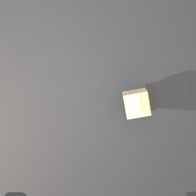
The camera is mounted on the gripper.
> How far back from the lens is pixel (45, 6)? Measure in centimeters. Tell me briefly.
I'd estimate 32.4 centimetres.
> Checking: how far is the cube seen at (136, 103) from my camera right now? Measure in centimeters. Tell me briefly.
31.0 centimetres.
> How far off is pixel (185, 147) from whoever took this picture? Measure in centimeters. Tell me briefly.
It's roughly 34.7 centimetres from the lens.
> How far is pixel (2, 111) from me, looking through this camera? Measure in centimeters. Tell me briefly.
Looks like 35.2 centimetres.
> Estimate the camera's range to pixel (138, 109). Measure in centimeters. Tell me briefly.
Somewhere near 31.1 centimetres.
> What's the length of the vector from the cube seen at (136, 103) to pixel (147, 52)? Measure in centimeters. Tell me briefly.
The distance is about 6.8 centimetres.
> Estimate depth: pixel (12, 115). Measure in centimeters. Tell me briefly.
It's roughly 35.2 centimetres from the lens.
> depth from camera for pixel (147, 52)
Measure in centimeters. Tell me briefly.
About 32.7 centimetres from the camera.
